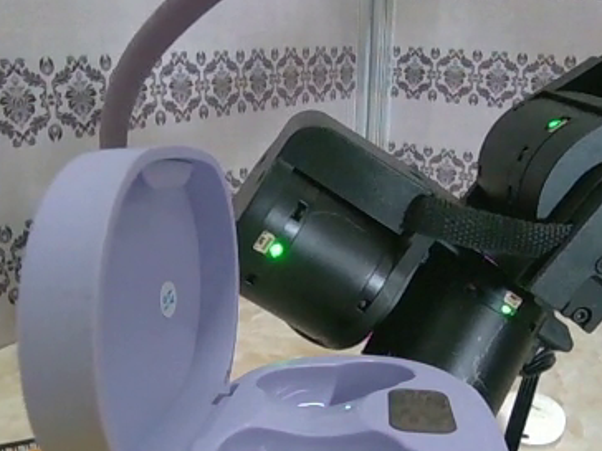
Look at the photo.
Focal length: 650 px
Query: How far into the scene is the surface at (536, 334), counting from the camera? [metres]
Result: 0.238
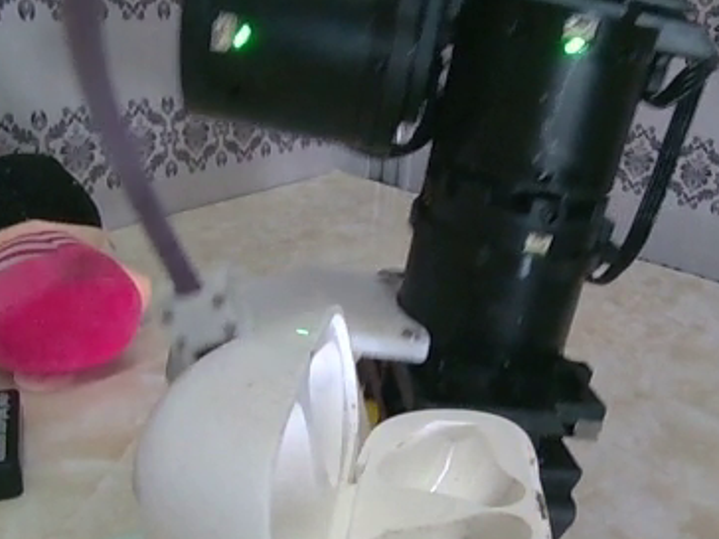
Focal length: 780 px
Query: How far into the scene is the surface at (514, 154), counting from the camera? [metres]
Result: 0.211
